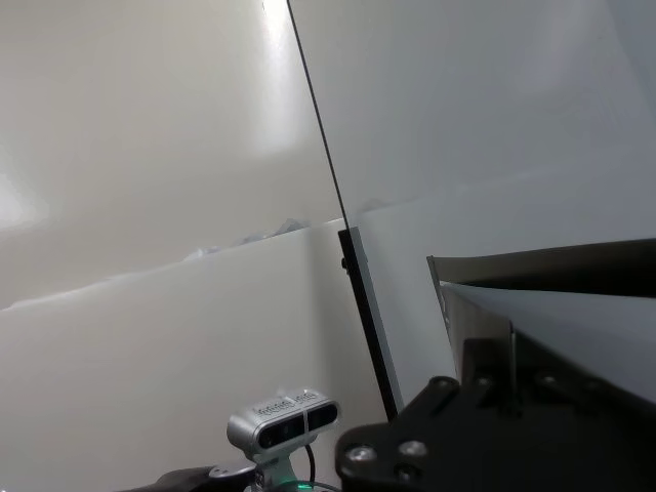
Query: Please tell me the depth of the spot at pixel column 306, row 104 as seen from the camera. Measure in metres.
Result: 1.360 m
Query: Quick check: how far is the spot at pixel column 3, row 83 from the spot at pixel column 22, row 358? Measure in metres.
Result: 0.653 m
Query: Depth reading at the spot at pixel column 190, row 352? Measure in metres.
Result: 1.118 m
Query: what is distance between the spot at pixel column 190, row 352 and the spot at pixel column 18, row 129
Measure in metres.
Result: 0.681 m
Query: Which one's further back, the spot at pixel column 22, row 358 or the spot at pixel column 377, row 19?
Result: the spot at pixel column 22, row 358
